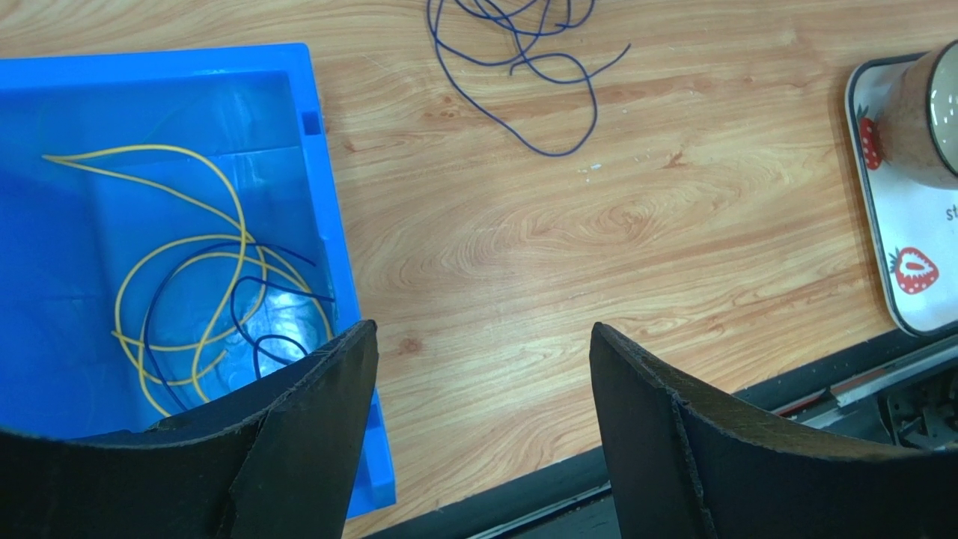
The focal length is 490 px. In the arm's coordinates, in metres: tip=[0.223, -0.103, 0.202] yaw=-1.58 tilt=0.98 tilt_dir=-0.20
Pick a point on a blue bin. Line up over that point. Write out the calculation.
Blue bin: at (168, 68)
Spot straight below the gripper: (407, 322)
Offset right in the image ≈ -0.116 m
Offset up in the image ≈ 0.107 m
Image right, in the arm's axes = (cos(yaw), sin(yaw)) = (cos(-1.58), sin(-1.58)) = (-0.009, -1.000)
Image up, in the arm's axes = (-sin(yaw), cos(yaw)) = (1.000, -0.009)
Move = offset right × image right + offset up × image up = -0.116 × (-0.009, -1.000) + 0.107 × (1.000, -0.009) = (0.108, 0.115) m
Goal = tip + move = (0.223, -0.103) + (0.108, 0.115) = (0.331, 0.012) m
Distance to move = √(0.108² + 0.115²) = 0.158 m
Lined up before moving (within 0.02 m)? 0.158 ≥ 0.02, so no
